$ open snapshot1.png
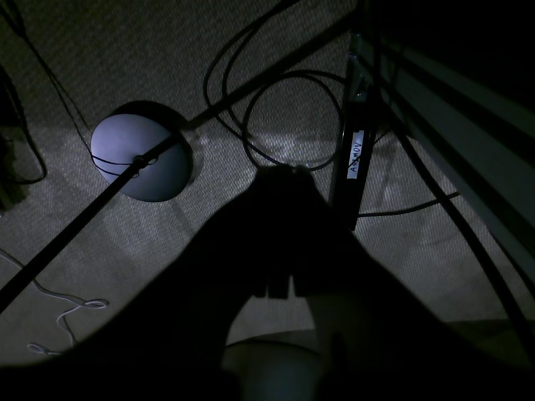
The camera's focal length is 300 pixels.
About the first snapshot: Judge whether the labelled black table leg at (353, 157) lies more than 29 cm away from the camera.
Yes
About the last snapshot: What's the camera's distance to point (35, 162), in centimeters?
81.6
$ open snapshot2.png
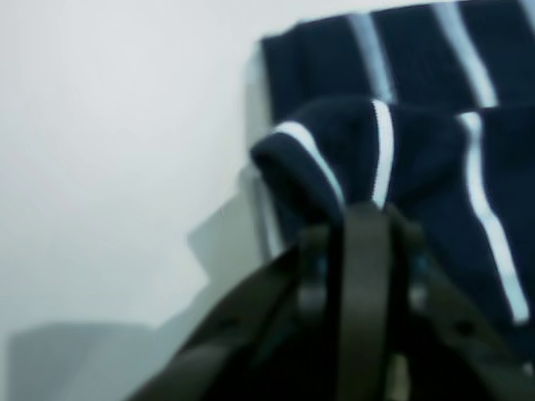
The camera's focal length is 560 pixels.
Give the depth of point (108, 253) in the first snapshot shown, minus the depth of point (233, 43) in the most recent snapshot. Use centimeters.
76.7
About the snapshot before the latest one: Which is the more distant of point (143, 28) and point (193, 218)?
point (193, 218)
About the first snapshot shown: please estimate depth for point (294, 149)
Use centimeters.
70.7
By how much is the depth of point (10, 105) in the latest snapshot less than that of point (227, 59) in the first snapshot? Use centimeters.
39.2
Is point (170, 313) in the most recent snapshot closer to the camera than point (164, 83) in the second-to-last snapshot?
Yes
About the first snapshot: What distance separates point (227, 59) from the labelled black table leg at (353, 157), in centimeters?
32.3
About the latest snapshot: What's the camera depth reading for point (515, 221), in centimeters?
15.7
